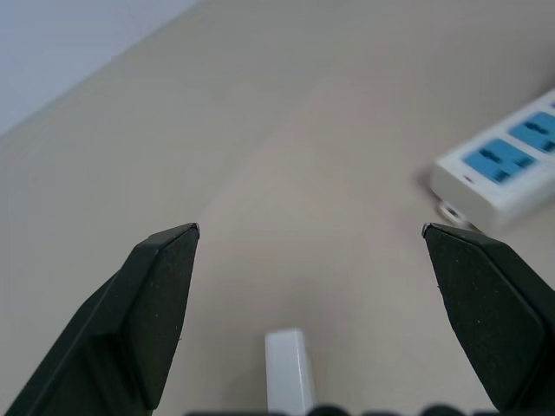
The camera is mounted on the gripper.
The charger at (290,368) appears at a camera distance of 19.0 centimetres.
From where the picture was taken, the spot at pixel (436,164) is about 25.9 centimetres away.
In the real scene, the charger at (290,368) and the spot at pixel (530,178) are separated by 19.9 centimetres, point to point.
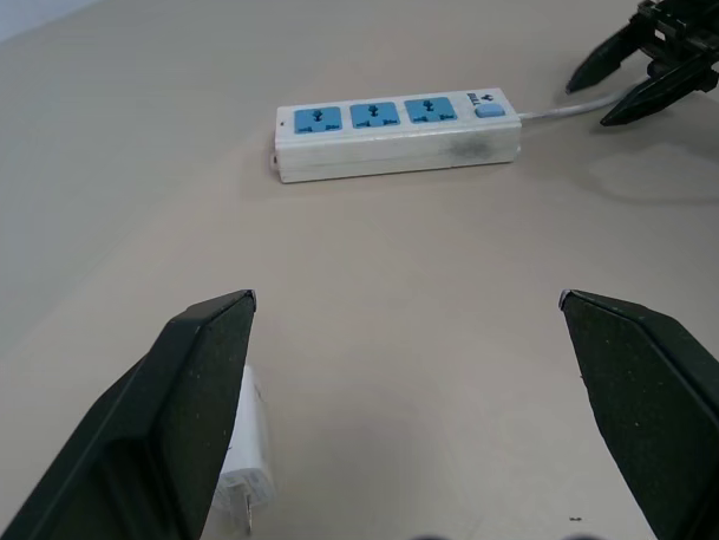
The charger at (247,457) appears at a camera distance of 18.3 centimetres.
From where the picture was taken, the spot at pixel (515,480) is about 19.6 centimetres away.
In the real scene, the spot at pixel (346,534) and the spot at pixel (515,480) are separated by 7.4 centimetres, point to point.
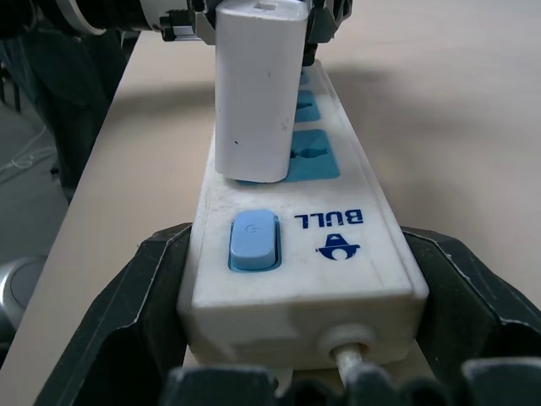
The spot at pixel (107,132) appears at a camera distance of 22.8 centimetres.
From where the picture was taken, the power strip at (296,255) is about 7.8 centimetres away.
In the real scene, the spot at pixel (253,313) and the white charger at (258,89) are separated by 5.5 centimetres, point to point.
